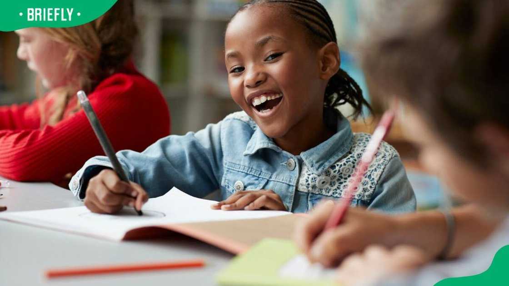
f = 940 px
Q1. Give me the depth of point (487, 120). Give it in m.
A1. 0.837 m

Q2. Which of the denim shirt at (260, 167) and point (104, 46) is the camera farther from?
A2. point (104, 46)

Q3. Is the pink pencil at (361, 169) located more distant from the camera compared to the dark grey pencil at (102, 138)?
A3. no

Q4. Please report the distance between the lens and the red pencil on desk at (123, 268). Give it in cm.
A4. 94.6 cm

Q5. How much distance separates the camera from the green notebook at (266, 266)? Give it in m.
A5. 0.923 m

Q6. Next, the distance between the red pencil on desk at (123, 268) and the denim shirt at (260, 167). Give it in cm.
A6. 53.8 cm

